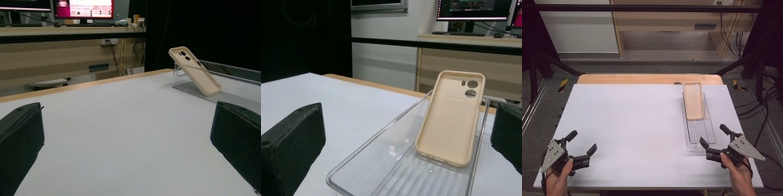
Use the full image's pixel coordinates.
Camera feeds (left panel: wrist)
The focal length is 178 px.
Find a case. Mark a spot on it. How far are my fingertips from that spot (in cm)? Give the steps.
Where the fingertips would meet: pixel (122, 109), depth: about 11.4 cm
Case: pixel (196, 69), depth: about 48.7 cm
Forward = object depth - fingertip depth = 48.7 - 11.4 = 37.3 cm
Right of the fingertips: about 23.4 cm
Down from the fingertips: about -8.6 cm
Distance = sqrt(forward^2 + right^2 + down^2) = sqrt(37.3^2 + 23.4^2 + (-8.6)^2) = 44.9 cm
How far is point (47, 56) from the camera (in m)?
1.419
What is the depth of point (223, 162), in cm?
24.2
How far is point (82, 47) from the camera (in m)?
1.529
